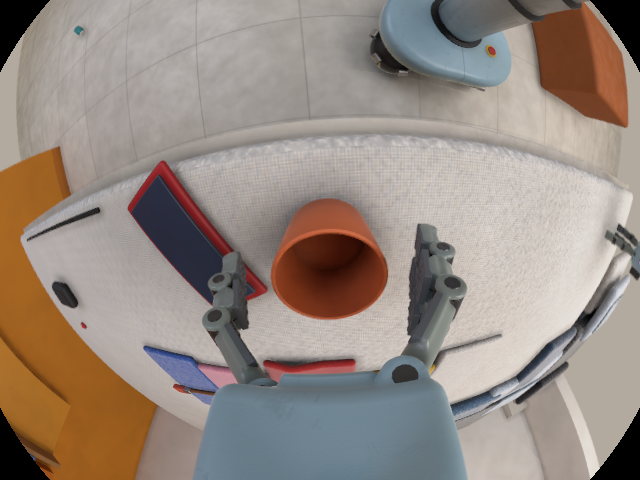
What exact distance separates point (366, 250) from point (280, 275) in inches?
2.77

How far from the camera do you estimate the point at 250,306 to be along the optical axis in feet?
0.746

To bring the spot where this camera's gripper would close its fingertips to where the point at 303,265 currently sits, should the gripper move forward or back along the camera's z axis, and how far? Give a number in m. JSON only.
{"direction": "forward", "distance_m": 0.038}

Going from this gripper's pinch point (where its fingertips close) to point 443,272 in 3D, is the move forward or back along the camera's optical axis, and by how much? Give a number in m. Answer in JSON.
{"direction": "back", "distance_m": 0.057}

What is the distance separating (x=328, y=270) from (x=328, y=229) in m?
0.084

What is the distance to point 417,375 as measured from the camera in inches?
1.89

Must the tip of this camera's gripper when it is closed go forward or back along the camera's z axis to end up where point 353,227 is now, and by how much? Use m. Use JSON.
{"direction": "back", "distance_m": 0.026}

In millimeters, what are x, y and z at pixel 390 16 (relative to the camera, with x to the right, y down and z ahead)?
(199, -631, 357)

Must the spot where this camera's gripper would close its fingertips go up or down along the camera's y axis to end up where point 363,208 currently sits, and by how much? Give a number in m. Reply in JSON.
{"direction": "up", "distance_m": 0.037}

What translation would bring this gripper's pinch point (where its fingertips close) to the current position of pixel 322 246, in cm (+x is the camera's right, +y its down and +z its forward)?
(-0.3, -0.7, 3.2)

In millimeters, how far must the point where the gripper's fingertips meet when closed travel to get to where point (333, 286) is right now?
37

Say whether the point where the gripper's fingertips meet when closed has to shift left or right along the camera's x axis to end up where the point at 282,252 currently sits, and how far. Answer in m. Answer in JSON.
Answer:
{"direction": "left", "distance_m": 0.026}

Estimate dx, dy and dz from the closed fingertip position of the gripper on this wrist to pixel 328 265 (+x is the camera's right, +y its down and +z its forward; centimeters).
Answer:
(0.2, 1.0, 4.1)

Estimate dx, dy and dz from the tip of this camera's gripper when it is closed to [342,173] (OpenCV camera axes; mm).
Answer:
(12, -61, 11)

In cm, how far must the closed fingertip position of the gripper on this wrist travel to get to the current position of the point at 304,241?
3.6

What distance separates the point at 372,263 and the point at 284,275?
0.208 ft

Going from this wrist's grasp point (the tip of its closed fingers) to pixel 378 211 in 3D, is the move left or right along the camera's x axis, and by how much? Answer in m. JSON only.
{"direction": "right", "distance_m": 0.042}

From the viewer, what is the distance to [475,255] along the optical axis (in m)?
0.193

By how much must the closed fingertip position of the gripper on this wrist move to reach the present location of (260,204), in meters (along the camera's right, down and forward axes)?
(-0.053, -0.041, 0.023)

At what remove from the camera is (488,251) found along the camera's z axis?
190 mm
